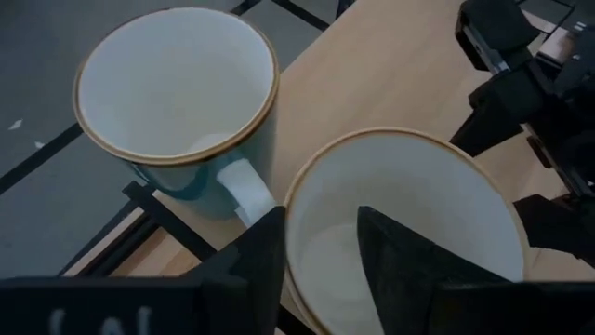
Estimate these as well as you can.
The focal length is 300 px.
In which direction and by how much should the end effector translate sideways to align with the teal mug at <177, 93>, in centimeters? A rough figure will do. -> left 7
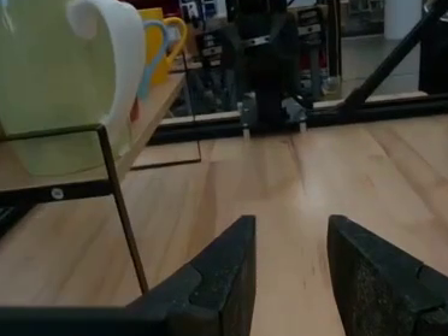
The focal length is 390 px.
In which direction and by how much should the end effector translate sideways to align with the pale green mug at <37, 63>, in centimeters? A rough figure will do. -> left 14
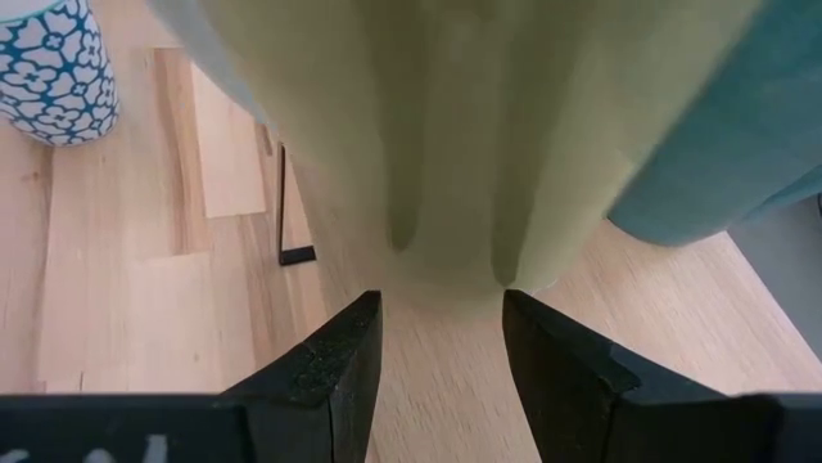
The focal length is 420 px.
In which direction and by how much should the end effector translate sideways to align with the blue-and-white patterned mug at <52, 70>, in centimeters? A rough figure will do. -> left 21
